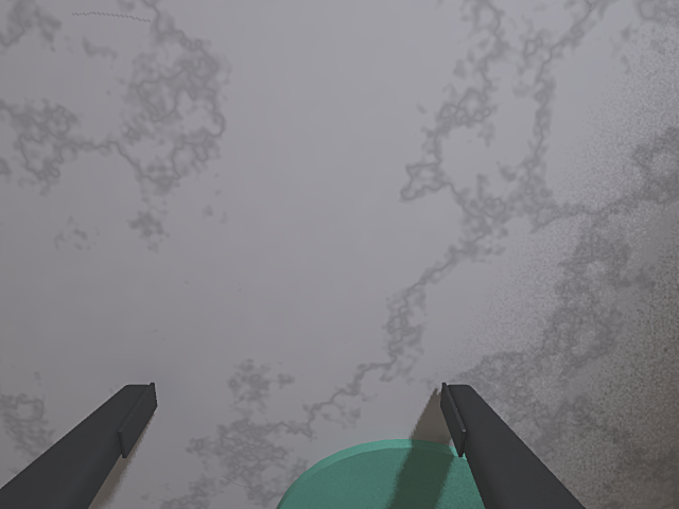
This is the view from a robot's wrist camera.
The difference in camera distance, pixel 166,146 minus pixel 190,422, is -3 centimeters.
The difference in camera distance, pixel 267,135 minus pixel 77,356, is -2 centimeters.
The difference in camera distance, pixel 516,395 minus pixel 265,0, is 3 centimeters.
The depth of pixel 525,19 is 11 centimeters.
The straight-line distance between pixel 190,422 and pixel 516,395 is 10 centimeters.
